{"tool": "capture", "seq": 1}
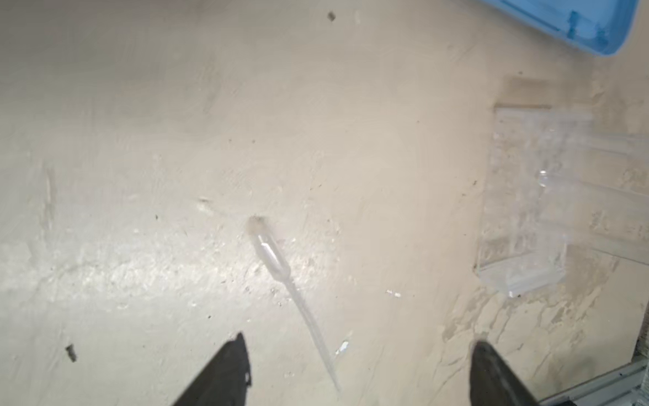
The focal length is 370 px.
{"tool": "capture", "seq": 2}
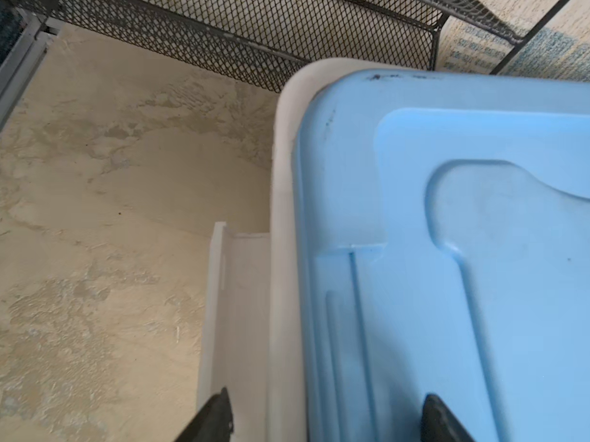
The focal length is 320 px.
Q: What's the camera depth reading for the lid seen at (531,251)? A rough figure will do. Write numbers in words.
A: twelve centimetres
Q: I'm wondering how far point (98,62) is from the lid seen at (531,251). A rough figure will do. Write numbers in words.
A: thirty-nine centimetres
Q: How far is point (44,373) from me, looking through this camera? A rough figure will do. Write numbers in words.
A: twenty-five centimetres
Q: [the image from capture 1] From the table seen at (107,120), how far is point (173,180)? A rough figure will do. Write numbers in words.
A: four centimetres
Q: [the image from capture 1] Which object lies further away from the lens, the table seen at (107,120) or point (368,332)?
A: point (368,332)
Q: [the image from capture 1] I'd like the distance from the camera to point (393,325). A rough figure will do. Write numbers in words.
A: twenty-nine centimetres
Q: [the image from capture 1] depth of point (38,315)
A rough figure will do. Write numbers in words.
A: nineteen centimetres
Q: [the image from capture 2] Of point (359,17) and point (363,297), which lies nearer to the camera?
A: point (363,297)
